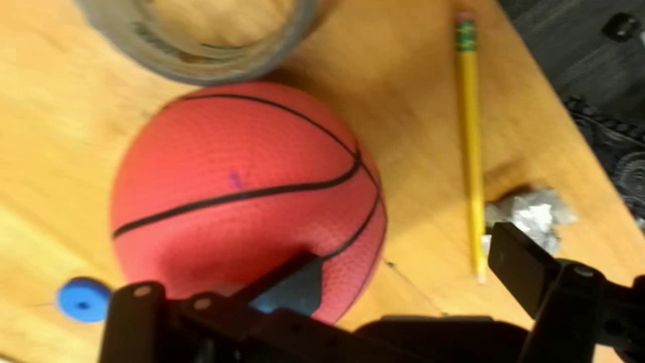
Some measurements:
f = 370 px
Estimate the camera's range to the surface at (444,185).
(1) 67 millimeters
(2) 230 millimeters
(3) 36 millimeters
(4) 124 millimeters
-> (2) 230 millimeters
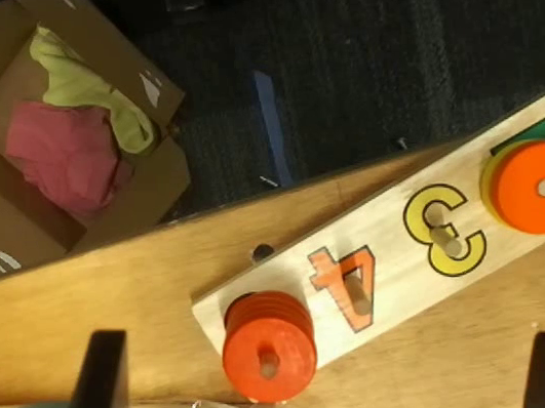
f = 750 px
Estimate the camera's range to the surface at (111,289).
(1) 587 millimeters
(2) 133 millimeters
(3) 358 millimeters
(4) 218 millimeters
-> (3) 358 millimeters
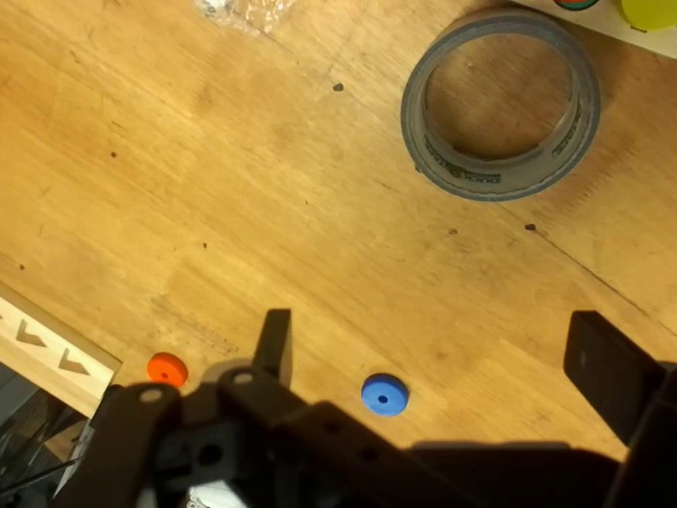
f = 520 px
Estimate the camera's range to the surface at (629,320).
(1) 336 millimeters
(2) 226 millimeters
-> (1) 336 millimeters
